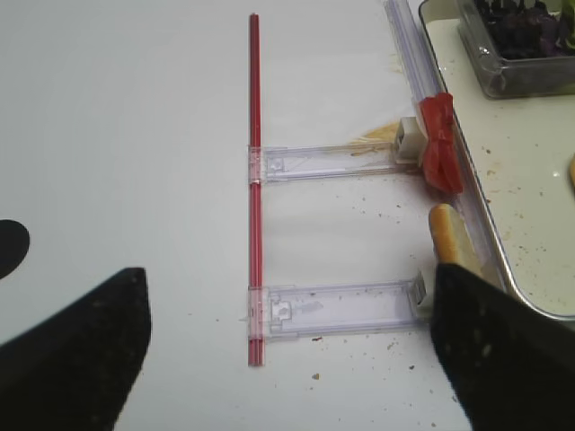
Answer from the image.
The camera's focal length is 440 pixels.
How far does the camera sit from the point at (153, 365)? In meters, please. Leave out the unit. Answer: 0.316
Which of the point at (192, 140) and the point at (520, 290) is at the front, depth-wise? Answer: point at (520, 290)
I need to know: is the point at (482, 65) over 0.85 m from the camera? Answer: No
